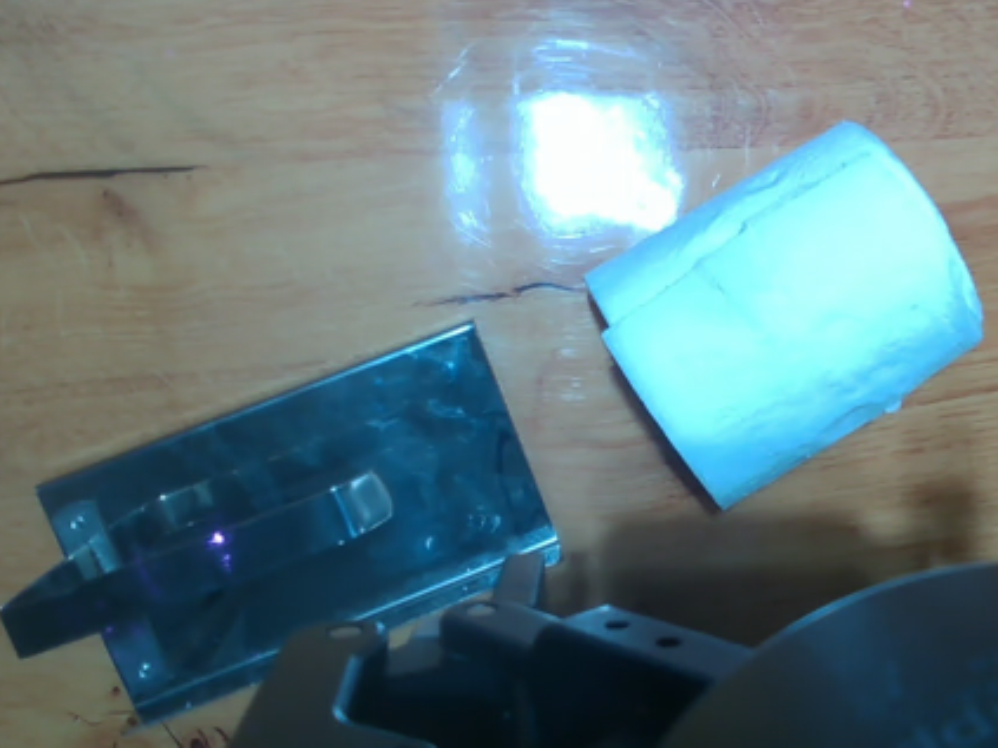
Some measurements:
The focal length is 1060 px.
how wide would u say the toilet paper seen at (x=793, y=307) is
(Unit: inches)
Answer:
To grasp the toilet paper seen at (x=793, y=307), the gripper must open about 4.2 inches.
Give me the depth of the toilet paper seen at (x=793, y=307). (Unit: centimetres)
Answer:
In camera coordinates, the toilet paper seen at (x=793, y=307) has a depth of 33.2 centimetres.
